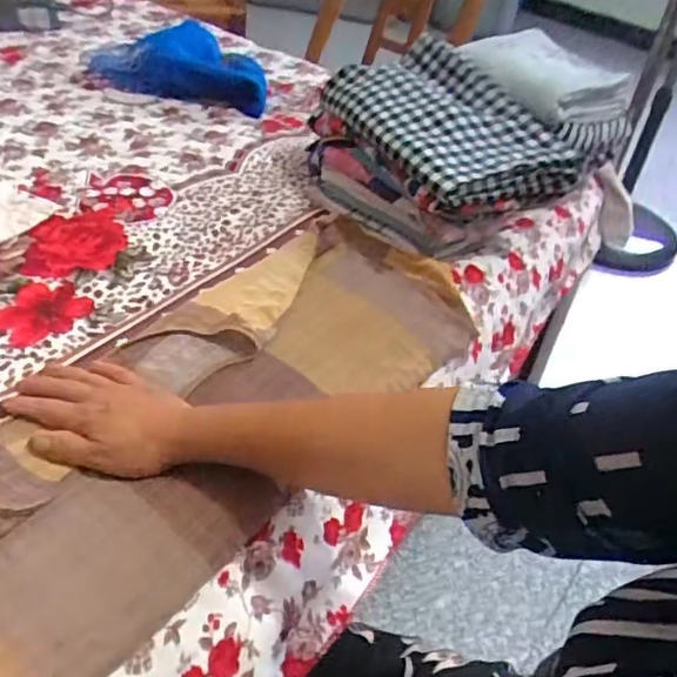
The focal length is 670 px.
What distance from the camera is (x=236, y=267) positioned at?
67.5cm

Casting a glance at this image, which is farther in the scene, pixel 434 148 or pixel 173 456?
pixel 434 148

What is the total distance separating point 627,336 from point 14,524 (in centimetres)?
152.9

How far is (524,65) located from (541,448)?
56.6 cm

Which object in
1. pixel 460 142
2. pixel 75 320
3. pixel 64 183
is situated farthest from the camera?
pixel 64 183

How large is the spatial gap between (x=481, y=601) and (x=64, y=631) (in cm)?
70.4

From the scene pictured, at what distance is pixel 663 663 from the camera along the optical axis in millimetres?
259

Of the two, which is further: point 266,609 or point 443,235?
point 443,235

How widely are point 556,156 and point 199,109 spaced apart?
0.518 m

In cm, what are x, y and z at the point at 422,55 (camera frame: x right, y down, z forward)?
(9.8, -32.9, 78.1)

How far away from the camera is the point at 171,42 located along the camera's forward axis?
1.015 m

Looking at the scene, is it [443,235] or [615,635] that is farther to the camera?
[443,235]

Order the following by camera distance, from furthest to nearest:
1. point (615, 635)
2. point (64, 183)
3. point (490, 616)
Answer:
point (490, 616), point (64, 183), point (615, 635)

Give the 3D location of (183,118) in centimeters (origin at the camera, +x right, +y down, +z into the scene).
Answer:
(-21.0, -30.0, 91.2)

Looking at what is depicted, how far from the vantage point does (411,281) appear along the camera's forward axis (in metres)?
0.657

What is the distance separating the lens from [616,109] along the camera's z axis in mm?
766

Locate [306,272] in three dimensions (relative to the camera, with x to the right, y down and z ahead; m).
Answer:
(-0.031, -0.064, 0.647)

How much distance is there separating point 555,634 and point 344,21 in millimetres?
1756

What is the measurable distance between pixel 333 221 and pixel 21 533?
42.9cm

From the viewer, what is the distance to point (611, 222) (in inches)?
35.06

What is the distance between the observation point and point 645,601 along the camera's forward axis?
28.9 centimetres

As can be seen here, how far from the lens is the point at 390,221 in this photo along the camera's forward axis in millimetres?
713

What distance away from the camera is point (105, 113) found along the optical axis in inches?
35.51
